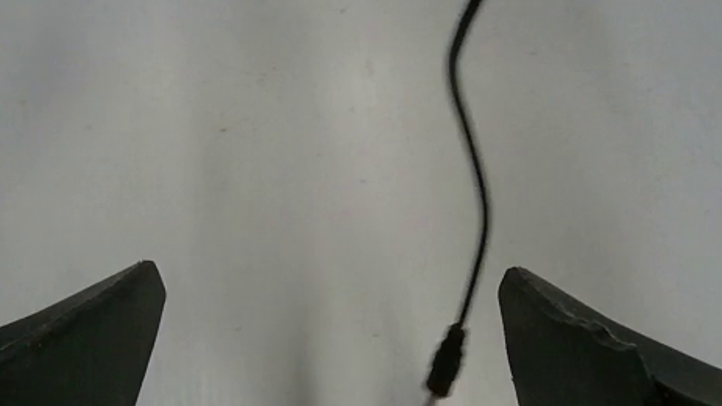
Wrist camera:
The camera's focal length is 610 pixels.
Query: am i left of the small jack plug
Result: Yes.
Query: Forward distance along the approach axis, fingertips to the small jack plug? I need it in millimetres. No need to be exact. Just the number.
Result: 28
